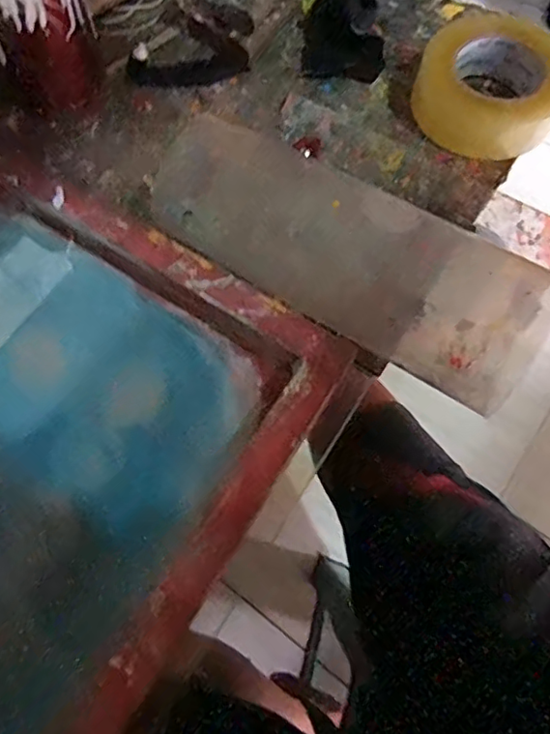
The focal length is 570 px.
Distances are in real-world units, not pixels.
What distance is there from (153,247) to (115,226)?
39mm

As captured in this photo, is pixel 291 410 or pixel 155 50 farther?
pixel 155 50

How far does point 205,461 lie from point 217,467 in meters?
0.01

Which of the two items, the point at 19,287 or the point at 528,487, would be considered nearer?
the point at 19,287

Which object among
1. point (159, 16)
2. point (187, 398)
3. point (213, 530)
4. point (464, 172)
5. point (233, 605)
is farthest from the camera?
point (233, 605)

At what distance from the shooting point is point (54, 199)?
0.46 meters

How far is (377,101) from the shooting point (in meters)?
0.56

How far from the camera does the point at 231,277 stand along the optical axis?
440 mm

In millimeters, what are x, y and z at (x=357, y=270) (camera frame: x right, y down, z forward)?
(69, -83, 484)

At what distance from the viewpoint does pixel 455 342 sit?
470 mm

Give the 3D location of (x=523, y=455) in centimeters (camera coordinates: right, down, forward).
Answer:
(46.3, 16.2, 111.4)

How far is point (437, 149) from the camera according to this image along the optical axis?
0.53 m

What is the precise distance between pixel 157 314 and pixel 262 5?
1.090 ft

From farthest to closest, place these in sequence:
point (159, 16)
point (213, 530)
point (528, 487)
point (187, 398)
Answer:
point (528, 487) → point (159, 16) → point (187, 398) → point (213, 530)

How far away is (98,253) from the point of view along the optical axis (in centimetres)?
48.3

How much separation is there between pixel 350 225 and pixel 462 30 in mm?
237

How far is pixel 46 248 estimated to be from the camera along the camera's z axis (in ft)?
1.61

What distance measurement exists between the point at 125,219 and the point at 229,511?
0.25 metres

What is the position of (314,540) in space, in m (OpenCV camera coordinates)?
(0.069, 0.311, 1.055)

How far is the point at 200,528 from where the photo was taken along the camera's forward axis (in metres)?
0.40

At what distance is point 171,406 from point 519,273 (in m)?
0.28

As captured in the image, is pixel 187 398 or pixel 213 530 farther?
pixel 187 398

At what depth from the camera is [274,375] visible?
0.45 meters
